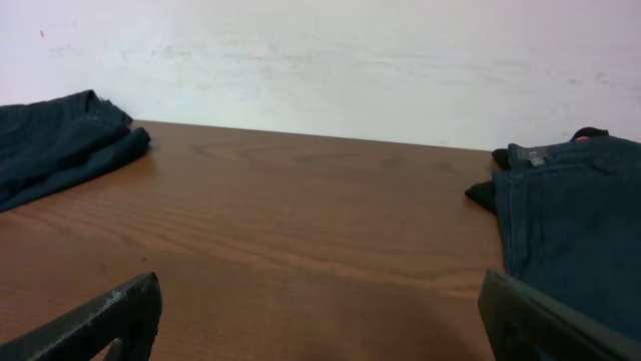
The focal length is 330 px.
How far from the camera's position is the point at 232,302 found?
0.979 ft

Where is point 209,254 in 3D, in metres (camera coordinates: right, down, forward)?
(-0.117, 0.082, 0.353)

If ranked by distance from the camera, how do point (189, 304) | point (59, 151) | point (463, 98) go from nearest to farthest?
point (189, 304), point (59, 151), point (463, 98)

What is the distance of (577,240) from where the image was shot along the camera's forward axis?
31.4 cm

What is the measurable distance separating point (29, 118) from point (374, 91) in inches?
24.29

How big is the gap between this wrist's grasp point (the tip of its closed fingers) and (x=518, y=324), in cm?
5.1

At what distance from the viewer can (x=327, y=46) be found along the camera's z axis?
0.55 m

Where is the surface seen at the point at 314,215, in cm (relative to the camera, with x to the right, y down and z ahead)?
(-0.3, 4.6, 41.7)

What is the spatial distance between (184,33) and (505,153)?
1.951 ft

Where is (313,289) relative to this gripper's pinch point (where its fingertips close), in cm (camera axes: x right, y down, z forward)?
(-0.3, 7.1, 21.9)

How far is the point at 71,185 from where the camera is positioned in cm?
46.0

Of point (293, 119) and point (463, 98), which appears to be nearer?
point (463, 98)

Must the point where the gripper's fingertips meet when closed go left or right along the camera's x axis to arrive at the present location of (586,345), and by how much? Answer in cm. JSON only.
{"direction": "right", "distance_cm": 4.9}

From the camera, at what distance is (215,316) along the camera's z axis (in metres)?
0.29

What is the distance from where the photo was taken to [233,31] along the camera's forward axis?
0.57m

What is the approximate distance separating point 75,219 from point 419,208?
43.8 centimetres

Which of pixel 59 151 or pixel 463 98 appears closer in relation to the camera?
pixel 59 151

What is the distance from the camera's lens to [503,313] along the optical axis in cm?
8.2

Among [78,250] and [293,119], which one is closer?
[78,250]

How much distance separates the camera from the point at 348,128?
2.023 feet

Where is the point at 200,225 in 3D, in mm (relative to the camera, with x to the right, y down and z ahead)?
(-142, 56, 396)

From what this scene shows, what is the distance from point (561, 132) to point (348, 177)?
1.250 ft

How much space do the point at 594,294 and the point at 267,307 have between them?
0.28 meters

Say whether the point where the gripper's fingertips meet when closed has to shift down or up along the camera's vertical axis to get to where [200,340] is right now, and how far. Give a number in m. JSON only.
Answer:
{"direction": "down", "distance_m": 0.098}

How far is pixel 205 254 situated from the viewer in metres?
0.35

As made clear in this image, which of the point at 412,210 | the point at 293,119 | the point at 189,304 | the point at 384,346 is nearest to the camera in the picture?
the point at 384,346

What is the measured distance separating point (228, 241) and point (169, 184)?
0.552 ft
